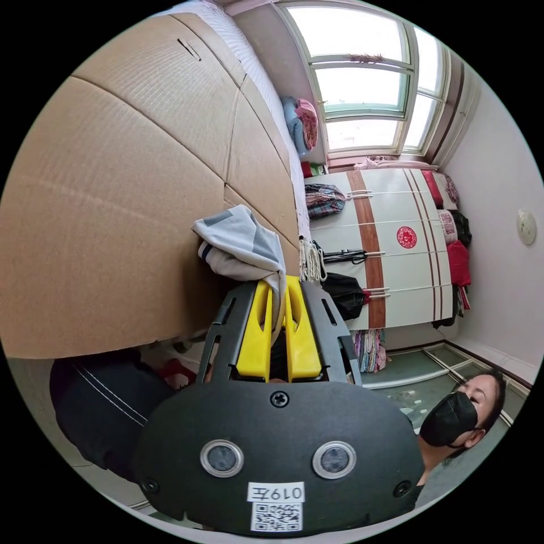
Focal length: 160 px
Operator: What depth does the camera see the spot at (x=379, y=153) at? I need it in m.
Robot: Maybe 2.5 m.
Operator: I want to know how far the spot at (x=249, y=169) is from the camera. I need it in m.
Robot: Around 0.4 m.
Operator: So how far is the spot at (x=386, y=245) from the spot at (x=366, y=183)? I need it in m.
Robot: Around 1.3 m, point to point.
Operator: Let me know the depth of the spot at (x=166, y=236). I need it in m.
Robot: About 0.2 m from the camera.
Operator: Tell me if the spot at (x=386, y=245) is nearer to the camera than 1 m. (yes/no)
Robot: no
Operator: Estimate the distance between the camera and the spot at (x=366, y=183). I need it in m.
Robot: That's 2.5 m.
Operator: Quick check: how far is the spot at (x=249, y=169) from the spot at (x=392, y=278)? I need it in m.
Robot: Approximately 2.7 m.
